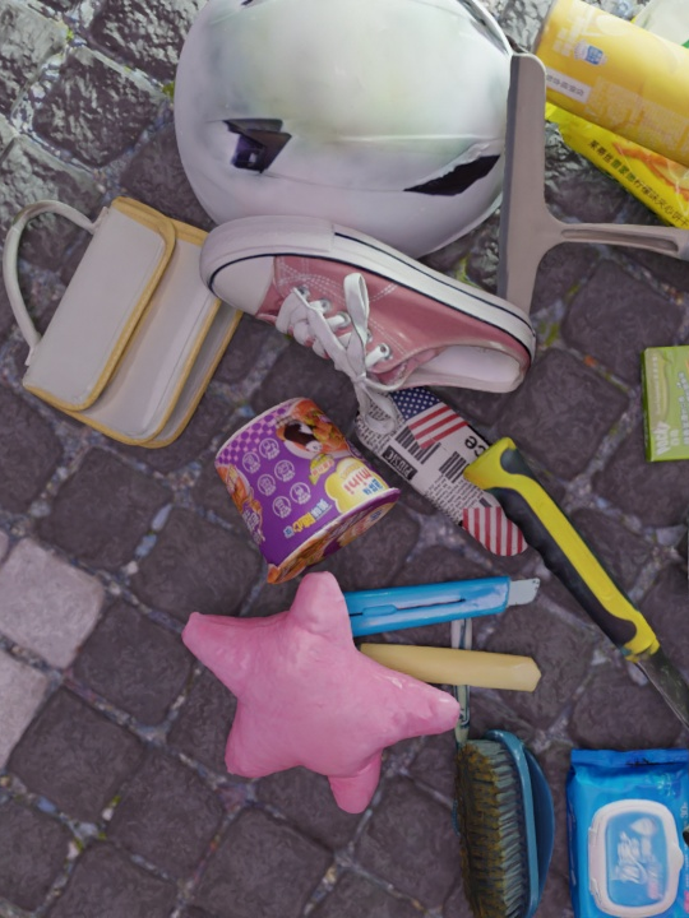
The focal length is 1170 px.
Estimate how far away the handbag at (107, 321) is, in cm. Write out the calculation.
Edges: (124, 196), (124, 444)
Real size across the line of sight: about 18.0 cm
Size in pixels = 444 - 196 = 248 px
Distance from the camera = focal length * real size / size in pixels = 1170 * 18.0 / 248 = 84.9 cm
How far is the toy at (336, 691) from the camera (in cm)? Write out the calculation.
Edges: (189, 616), (370, 803)
Real size across the line of sight: about 18.7 cm
Size in pixels = sqrt((370 - 189)^2 + (803 - 616)^2) = 260 px
Distance from the camera = focal length * real size / size in pixels = 1170 * 18.7 / 260 = 84.2 cm
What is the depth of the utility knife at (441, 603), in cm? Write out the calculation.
Edges: (349, 615), (538, 590)
Real size across the line of sight: about 14.1 cm
Size in pixels = sqrt((538 - 349)^2 + (615 - 590)^2) = 191 px
Distance from the camera = focal length * real size / size in pixels = 1170 * 14.1 / 191 = 86.4 cm
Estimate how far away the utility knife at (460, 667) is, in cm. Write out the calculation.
Edges: (363, 654), (539, 669)
Real size across the line of sight: about 13.1 cm
Size in pixels = sqrt((539 - 363)^2 + (669 - 654)^2) = 177 px
Distance from the camera = focal length * real size / size in pixels = 1170 * 13.1 / 177 = 86.6 cm
